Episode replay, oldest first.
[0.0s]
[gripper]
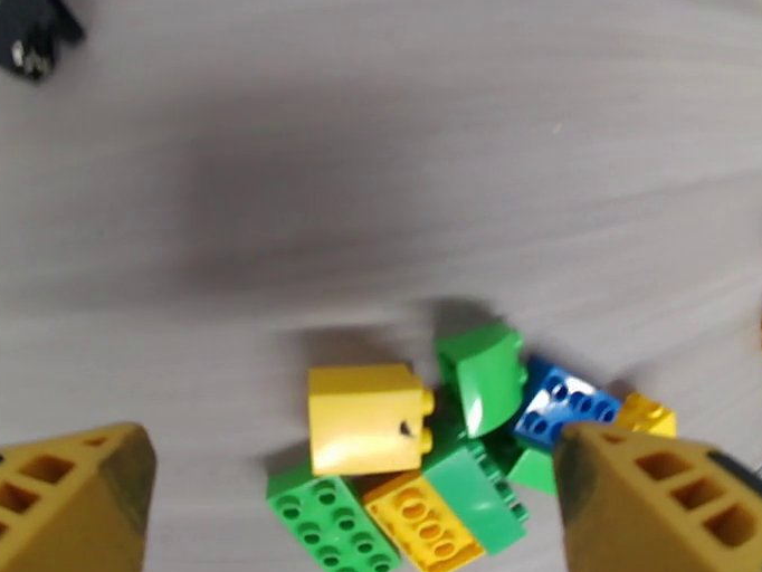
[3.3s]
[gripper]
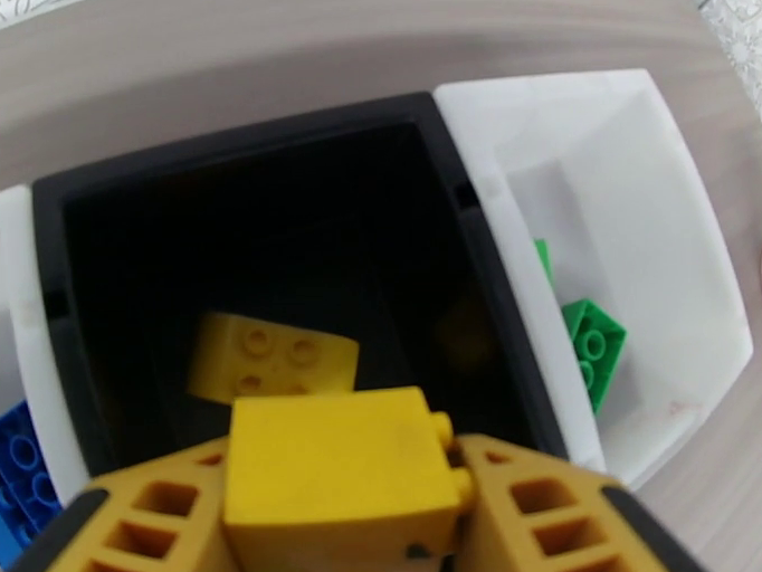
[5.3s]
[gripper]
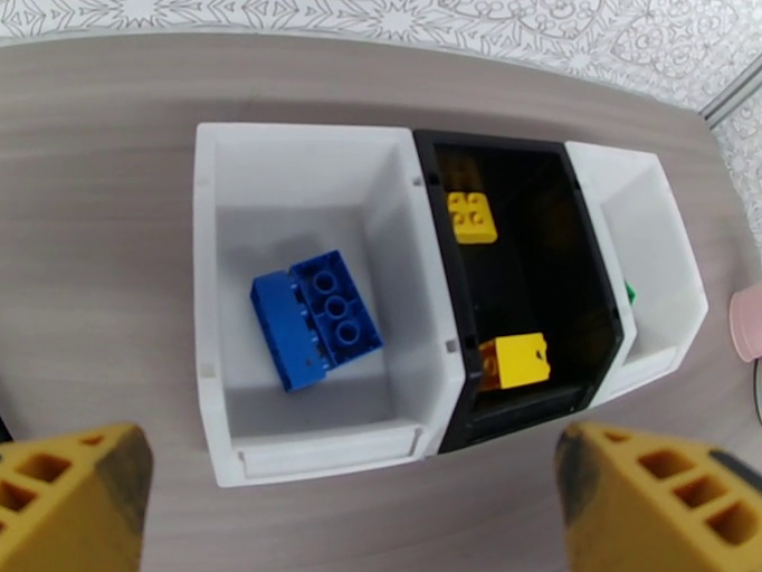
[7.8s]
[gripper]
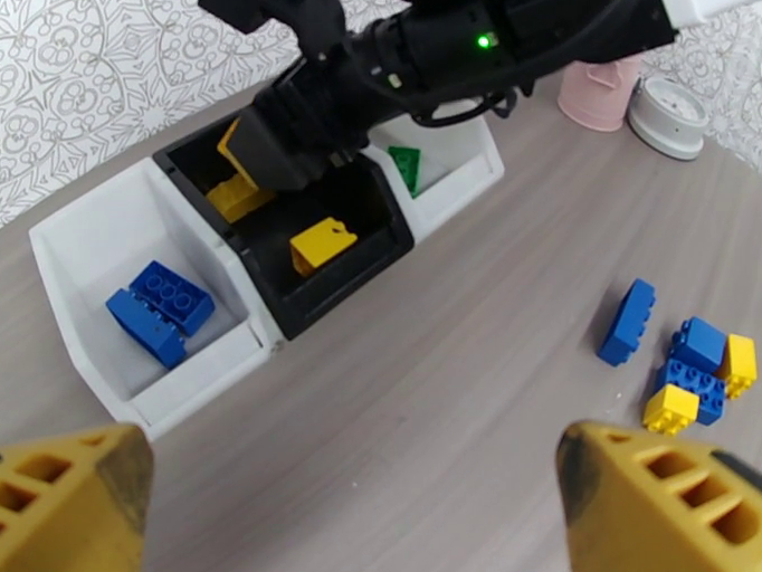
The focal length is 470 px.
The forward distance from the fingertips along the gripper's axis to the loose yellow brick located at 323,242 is twenty-four centimetres.
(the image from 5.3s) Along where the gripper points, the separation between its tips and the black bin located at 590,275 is seventeen centimetres.
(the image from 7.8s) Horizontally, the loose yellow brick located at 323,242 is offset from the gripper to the left.
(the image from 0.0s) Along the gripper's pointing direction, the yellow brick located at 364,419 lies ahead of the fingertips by five centimetres.
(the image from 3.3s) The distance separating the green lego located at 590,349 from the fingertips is fifteen centimetres.
